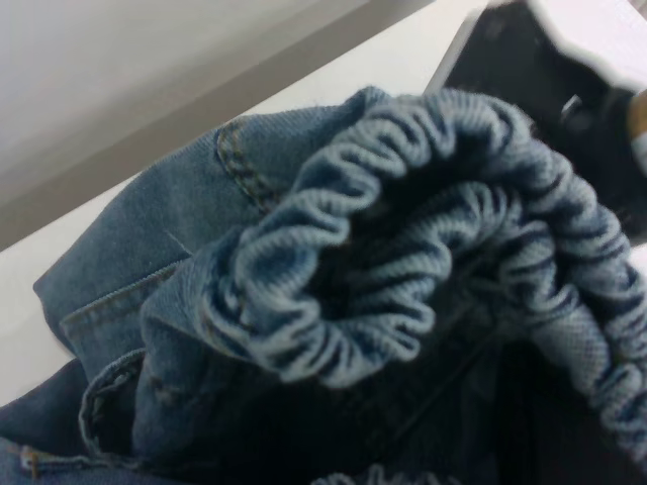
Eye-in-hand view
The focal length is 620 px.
Query: What's the distance from my viewpoint to the spot at pixel <29, 18>?
Result: 31.3 cm
Query: Does the spot at pixel <1, 181> lie beyond 20 cm of the camera?
Result: yes
Query: Along the viewing direction, how far away is the spot at pixel <87, 180>?
Result: 46.6 cm
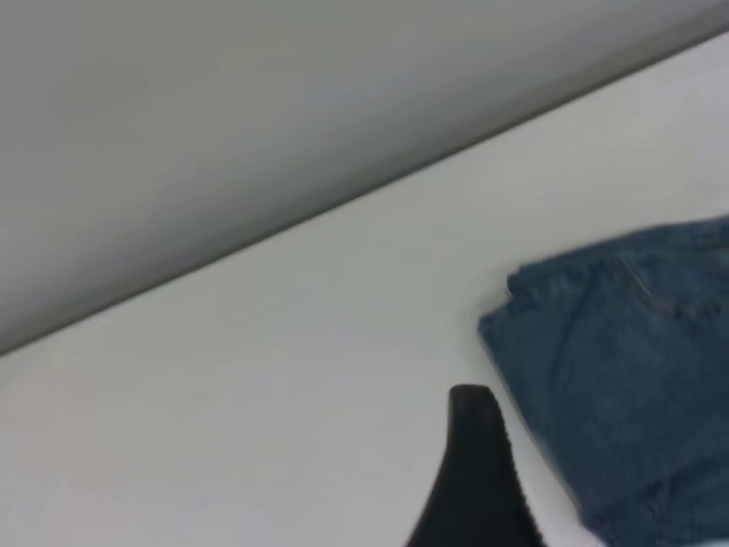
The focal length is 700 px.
Query: What's the distance from my viewpoint to the spot at pixel <244, 500>?
Result: 62.3 cm
Query: Does the spot at pixel <219, 75> lie beyond 90 cm of the camera?
Result: no
Query: Along the viewing direction, how far away is the spot at pixel <148, 317>?
Result: 71.8 cm
